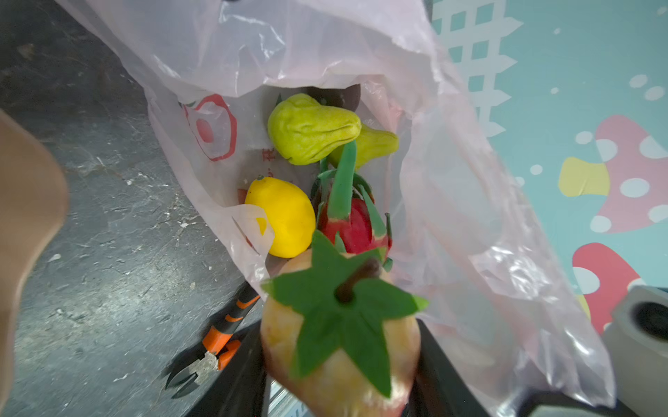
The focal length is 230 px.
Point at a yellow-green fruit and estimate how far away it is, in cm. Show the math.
Location: (309, 128)
Edges: (275, 146), (338, 107)
Span in pixels = √((338 − 275)² + (146 − 107)²) = 74 px
Actual span ≈ 7.0 cm
Distance = focal length × actual span / span in pixels = 230 × 7.0 / 74 = 21.8 cm
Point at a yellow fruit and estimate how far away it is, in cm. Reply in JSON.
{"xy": [284, 202], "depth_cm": 21.1}
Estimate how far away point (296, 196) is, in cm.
22.3
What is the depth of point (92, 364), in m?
0.170
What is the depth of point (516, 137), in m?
0.491
